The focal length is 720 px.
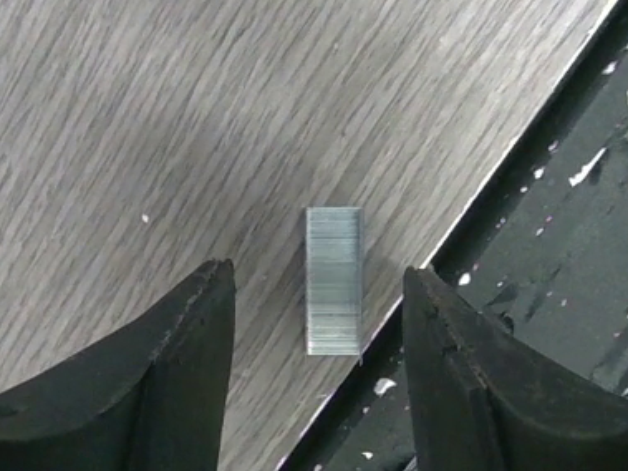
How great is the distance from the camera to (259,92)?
151 millimetres

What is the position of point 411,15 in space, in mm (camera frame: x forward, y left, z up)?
(146, -20, 46)

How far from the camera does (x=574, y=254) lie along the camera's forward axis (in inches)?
6.25

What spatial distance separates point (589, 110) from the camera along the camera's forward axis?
5.93 inches

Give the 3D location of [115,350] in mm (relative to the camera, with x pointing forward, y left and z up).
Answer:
(97, 27, -15)

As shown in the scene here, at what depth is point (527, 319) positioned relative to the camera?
16.3 centimetres

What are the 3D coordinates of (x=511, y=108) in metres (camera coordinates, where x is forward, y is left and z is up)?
(0.151, -0.042, 0.027)

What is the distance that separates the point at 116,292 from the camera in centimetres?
16.3

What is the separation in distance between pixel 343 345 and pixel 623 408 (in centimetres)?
9.3

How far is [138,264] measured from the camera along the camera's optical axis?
0.161 metres

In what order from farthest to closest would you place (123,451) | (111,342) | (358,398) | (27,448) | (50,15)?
(358,398) → (50,15) → (111,342) → (123,451) → (27,448)

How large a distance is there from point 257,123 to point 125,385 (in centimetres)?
8.1

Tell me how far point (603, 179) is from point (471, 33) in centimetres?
4.3

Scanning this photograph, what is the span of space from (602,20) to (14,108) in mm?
126

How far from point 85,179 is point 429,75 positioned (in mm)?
78

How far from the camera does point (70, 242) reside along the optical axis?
0.525 feet

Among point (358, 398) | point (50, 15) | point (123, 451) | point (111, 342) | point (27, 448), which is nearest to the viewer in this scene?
point (27, 448)

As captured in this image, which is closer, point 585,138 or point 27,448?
point 27,448

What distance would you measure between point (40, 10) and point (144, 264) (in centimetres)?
5.8

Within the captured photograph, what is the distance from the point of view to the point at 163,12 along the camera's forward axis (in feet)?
0.481

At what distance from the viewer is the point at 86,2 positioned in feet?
0.480

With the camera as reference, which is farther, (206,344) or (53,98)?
(53,98)

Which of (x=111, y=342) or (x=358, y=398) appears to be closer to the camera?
(x=111, y=342)
